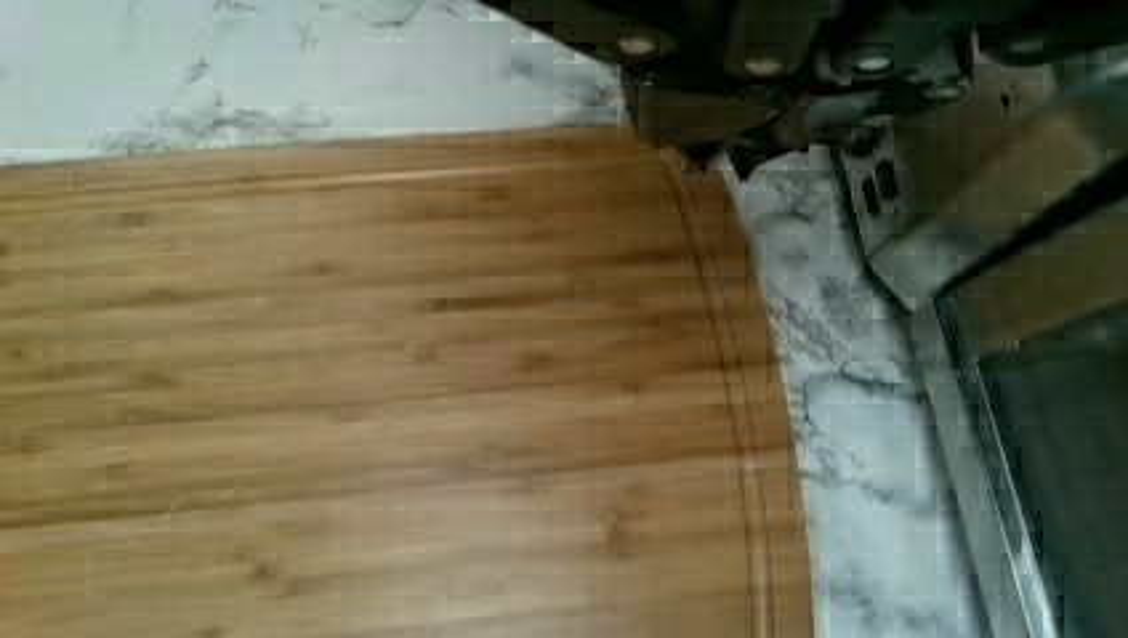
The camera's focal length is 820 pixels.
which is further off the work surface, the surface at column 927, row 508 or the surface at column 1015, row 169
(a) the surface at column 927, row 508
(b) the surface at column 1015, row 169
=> b
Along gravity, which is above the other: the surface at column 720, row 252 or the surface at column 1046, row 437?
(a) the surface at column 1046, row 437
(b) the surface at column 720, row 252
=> a
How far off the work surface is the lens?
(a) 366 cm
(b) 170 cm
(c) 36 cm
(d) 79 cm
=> c
